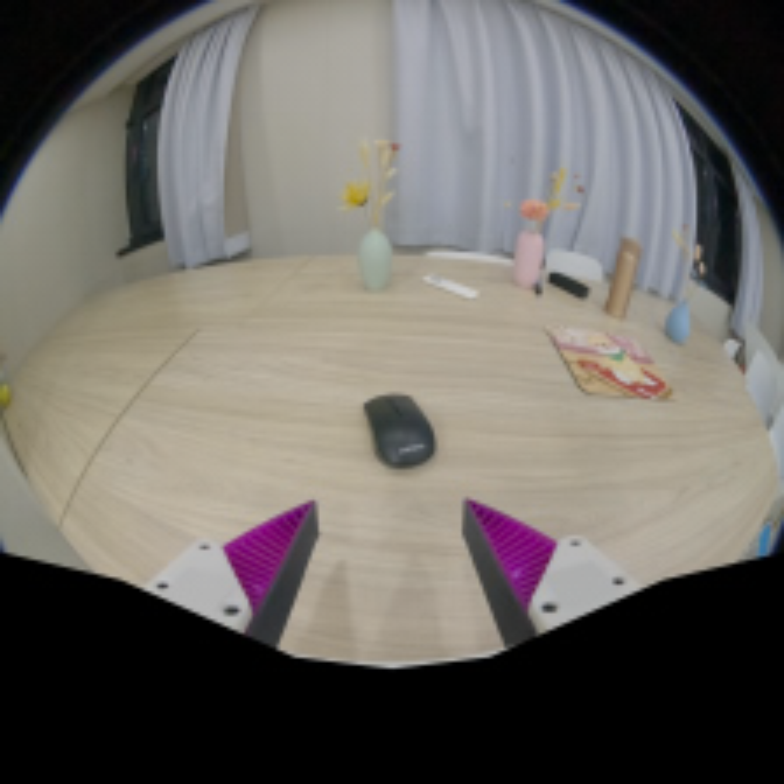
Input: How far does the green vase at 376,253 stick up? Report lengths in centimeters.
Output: I'd say 12.3 cm.
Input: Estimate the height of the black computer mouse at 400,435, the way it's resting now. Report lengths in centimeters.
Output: Its top is 3.3 cm up.
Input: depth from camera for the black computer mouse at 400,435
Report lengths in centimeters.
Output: Around 28.7 cm.
